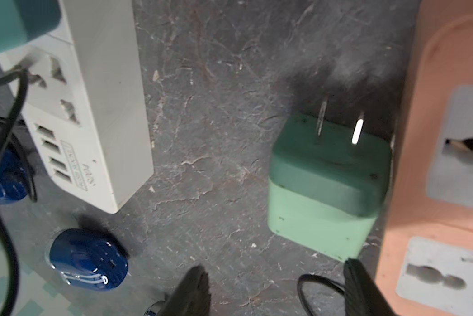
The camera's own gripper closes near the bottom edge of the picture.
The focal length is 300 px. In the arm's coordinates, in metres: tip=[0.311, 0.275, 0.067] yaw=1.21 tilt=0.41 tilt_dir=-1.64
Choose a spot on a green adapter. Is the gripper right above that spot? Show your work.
Green adapter: pixel (327, 175)
Going straight down, the gripper lands at: (304, 220)
Offset right in the picture ≈ 0.007 m
Offset up in the picture ≈ 0.024 m
Picture right, in the arm's axes = (cos(yaw), sin(yaw)) = (cos(1.21), sin(1.21)) = (0.353, 0.936)
Picture up, in the arm's axes = (-sin(yaw), cos(yaw)) = (-0.936, 0.353)
Move = offset right × picture right + offset up × picture up = 0.007 × (0.353, 0.936) + 0.024 × (-0.936, 0.353) = (-0.020, 0.015) m
Target = tip + move = (0.311, 0.275) + (-0.020, 0.015) = (0.291, 0.290) m
Distance to move = √((-0.020)² + 0.015²) = 0.025 m
Lined up (within 0.02 m)? 0.025 ≥ 0.02, so no
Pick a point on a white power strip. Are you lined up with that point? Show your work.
White power strip: pixel (86, 119)
Going straight down, the gripper lands at: (304, 220)
Offset right in the picture ≈ -0.097 m
Offset up in the picture ≈ 0.023 m
Picture right, in the arm's axes = (cos(yaw), sin(yaw)) = (cos(1.21), sin(1.21)) = (0.353, 0.936)
Picture up, in the arm's axes = (-sin(yaw), cos(yaw)) = (-0.936, 0.353)
Move = offset right × picture right + offset up × picture up = -0.097 × (0.353, 0.936) + 0.023 × (-0.936, 0.353) = (-0.056, -0.083) m
Target = tip + move = (0.311, 0.275) + (-0.056, -0.083) = (0.255, 0.192) m
Distance to move = √((-0.056)² + (-0.083)²) = 0.100 m
Lined up (within 0.02 m)? 0.100 ≥ 0.02, so no
